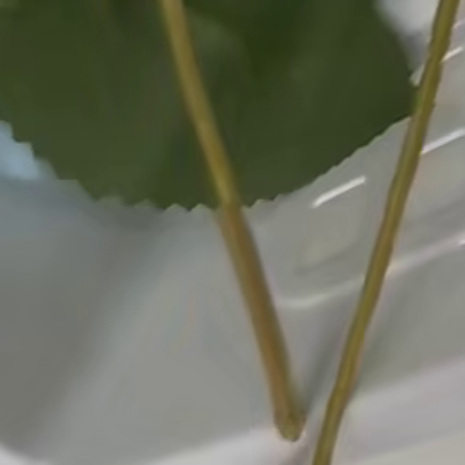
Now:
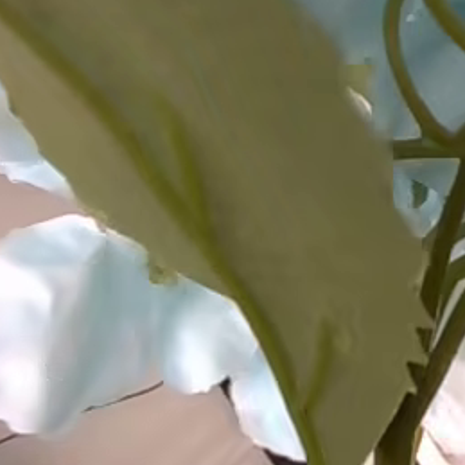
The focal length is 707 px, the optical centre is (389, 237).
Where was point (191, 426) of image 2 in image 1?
out of view
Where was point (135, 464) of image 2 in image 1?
out of view
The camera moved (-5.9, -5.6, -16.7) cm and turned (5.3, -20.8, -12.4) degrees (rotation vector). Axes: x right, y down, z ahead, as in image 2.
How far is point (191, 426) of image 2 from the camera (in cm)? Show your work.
Match in image 1: out of view, so can't triangulate
Estimated depth: about 181.2 cm
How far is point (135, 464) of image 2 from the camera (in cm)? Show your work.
Match in image 1: out of view, so can't triangulate
Estimated depth: about 167.9 cm
